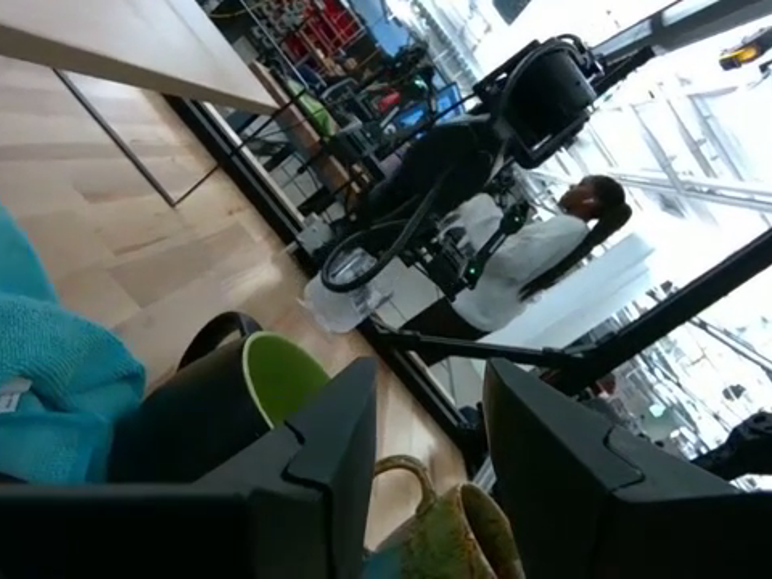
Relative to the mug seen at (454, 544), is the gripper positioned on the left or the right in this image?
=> Left.
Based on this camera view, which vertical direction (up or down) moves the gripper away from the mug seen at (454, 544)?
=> Up.
